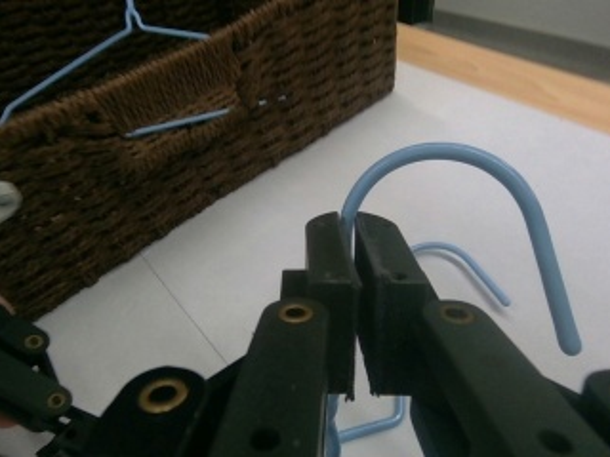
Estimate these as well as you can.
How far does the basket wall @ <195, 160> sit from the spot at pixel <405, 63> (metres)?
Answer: 0.233 m.
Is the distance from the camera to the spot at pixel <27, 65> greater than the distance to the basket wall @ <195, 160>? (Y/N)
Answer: Y.
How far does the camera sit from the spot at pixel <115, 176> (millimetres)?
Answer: 240 mm.
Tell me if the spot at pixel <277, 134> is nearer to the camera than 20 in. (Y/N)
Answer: Y.
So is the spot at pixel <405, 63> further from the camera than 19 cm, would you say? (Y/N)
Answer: Y.
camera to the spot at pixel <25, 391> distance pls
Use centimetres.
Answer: 13.9 cm.
